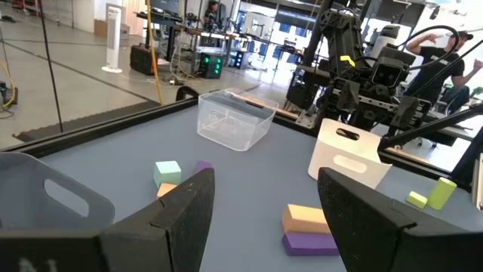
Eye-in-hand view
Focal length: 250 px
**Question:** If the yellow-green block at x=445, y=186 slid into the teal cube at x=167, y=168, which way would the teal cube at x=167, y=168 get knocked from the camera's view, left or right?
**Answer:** left

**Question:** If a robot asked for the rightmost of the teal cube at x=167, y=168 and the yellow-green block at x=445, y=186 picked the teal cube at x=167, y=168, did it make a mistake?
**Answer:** yes

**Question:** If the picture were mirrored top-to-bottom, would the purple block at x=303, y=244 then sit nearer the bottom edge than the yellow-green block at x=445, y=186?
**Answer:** no

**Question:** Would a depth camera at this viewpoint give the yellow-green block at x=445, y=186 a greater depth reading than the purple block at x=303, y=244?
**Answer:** yes

